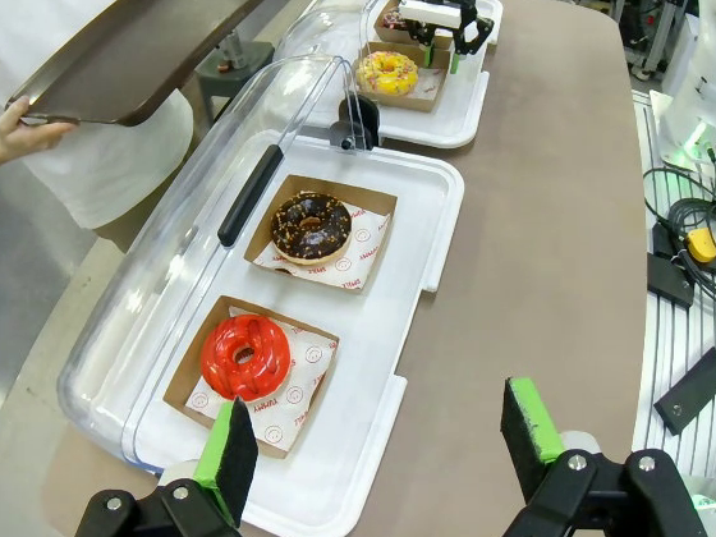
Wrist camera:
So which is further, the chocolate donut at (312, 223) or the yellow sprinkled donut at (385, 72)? The yellow sprinkled donut
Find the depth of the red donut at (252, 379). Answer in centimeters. Roughly 43.0 cm
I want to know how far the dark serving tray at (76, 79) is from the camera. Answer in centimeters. Roughly 48.4 cm
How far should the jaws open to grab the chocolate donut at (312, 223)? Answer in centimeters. Roughly 9.0 cm
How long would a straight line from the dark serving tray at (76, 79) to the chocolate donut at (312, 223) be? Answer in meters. Roughly 0.351 m
